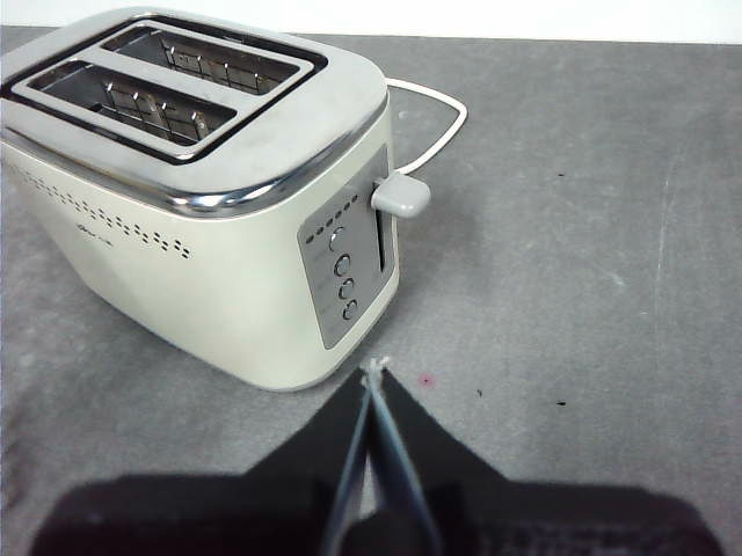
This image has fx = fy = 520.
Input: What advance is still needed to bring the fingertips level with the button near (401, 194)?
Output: roughly 17.4 centimeters
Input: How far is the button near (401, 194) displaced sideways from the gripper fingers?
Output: right 1.3 centimeters
